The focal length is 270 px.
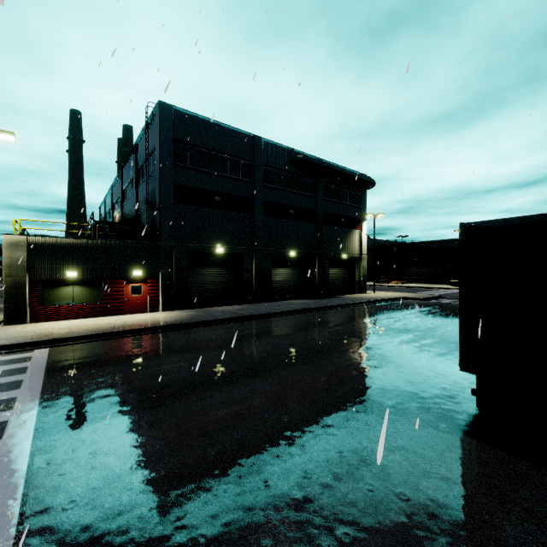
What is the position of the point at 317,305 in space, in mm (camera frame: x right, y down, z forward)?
(3651, 2659, 22688)

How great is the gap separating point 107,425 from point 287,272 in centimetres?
2250

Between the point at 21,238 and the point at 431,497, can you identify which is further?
the point at 21,238

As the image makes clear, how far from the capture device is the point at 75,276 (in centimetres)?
1661

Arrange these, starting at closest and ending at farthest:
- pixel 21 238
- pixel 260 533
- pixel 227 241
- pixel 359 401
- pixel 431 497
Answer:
pixel 260 533 < pixel 431 497 < pixel 359 401 < pixel 21 238 < pixel 227 241

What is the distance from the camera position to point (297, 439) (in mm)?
5098

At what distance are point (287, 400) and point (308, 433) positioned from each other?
1.41 meters

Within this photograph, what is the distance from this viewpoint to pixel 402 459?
14.9 ft

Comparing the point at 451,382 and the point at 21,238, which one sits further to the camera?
the point at 21,238

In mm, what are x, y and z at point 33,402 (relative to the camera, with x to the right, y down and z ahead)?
(-5797, 3110, 6613)

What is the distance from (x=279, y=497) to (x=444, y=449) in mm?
3063

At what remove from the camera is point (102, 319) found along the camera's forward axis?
16562 millimetres

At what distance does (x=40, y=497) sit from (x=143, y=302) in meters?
16.3

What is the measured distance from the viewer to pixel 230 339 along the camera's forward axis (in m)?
12.6

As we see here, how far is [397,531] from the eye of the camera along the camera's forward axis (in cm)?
330

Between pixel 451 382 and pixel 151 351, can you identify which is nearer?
pixel 451 382

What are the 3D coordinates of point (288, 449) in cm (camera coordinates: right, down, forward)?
(26, 310, 483)

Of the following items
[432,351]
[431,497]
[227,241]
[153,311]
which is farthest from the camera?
[227,241]

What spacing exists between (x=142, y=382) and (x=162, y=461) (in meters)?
3.75

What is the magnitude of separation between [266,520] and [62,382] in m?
7.32

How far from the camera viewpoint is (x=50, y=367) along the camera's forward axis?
29.4 ft

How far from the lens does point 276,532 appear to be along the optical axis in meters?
3.30

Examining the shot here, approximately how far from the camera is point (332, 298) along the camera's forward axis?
2819cm
